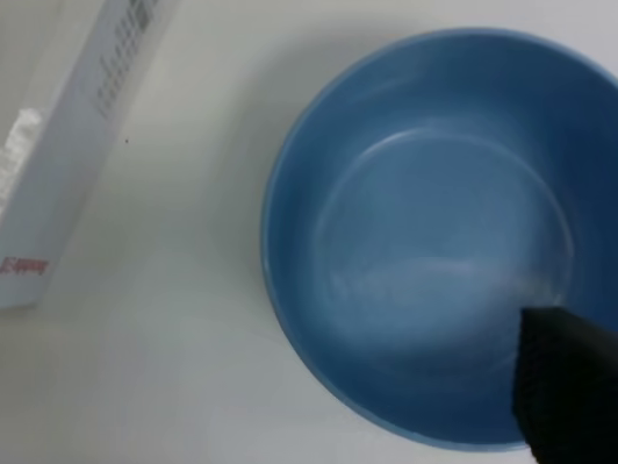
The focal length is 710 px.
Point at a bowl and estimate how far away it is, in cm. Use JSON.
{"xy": [433, 240], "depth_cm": 25.2}
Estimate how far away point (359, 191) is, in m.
0.26
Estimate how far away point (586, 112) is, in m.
0.23
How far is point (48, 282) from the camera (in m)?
0.26
